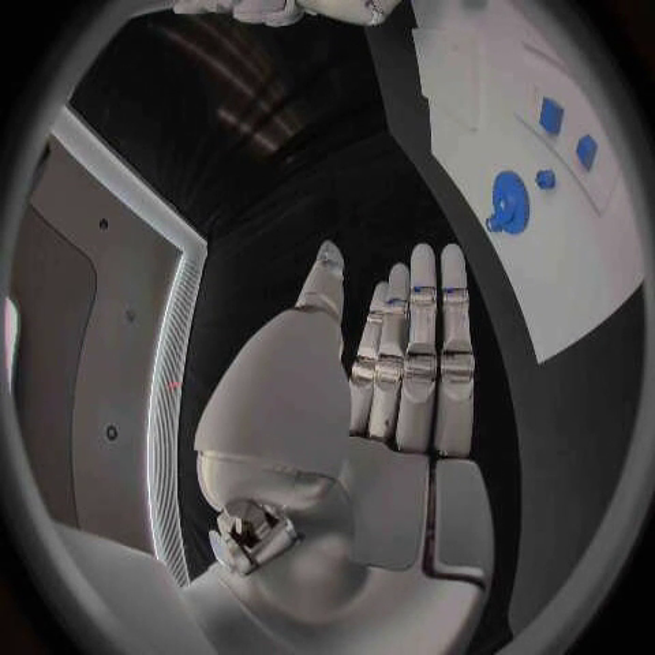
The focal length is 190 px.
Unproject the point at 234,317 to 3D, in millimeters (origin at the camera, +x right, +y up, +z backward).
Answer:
(-618, 63, -1101)

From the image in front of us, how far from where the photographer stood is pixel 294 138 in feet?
3.319

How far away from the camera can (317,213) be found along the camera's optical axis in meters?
0.982

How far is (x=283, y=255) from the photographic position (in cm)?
102.1

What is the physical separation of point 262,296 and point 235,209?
3.039ft

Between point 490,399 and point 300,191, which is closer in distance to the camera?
point 490,399

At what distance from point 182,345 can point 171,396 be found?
1.172ft

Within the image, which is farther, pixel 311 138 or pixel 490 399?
pixel 311 138

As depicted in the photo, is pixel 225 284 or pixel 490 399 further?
pixel 225 284

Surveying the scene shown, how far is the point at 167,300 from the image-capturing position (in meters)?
1.198

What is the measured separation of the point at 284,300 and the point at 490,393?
0.942 metres

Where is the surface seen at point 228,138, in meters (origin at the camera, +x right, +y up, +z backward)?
(-0.713, 1.078, -0.925)

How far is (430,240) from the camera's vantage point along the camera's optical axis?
26.03 inches

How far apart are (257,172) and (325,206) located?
710mm

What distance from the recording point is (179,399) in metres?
1.208

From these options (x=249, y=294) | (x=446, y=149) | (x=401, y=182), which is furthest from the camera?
(x=249, y=294)

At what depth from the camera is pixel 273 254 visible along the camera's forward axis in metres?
1.061

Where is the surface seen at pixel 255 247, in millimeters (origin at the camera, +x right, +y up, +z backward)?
(-509, 451, -1168)

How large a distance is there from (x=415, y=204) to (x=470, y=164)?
619 mm

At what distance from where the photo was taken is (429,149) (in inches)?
12.30

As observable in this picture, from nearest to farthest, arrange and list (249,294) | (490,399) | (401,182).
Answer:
(490,399) → (401,182) → (249,294)

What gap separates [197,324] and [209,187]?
0.937 m

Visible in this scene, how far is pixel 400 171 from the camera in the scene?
80.3 cm
